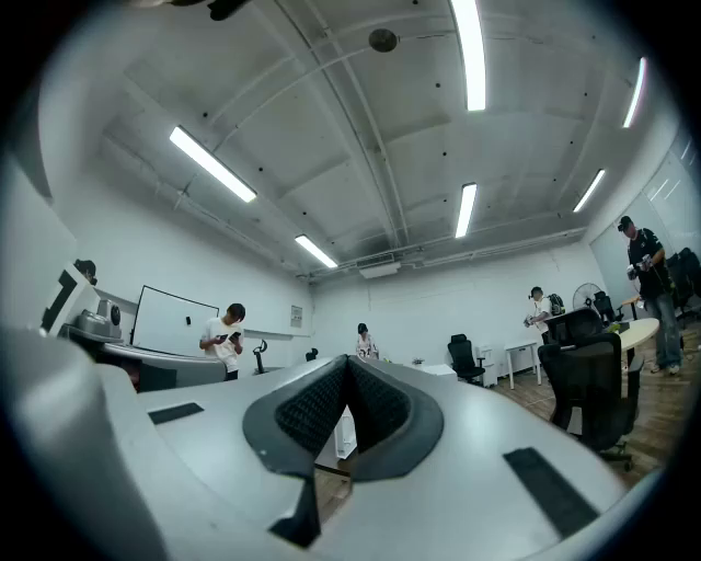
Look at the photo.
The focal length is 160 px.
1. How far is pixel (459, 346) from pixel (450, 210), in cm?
284.9 cm
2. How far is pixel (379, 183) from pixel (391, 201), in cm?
60.9 cm
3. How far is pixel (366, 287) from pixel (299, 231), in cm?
235.3 cm
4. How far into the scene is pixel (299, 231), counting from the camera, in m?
2.898 m
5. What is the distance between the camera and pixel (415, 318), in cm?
367.5 cm
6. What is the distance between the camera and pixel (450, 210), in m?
3.129 m
